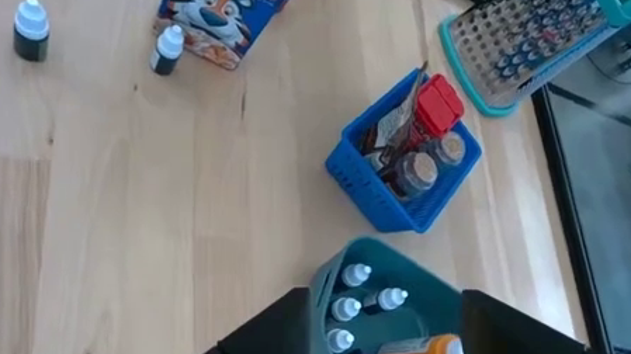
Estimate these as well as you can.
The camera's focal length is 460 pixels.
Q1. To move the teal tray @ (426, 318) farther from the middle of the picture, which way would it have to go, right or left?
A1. right

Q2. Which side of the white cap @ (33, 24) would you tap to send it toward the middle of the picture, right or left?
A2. left

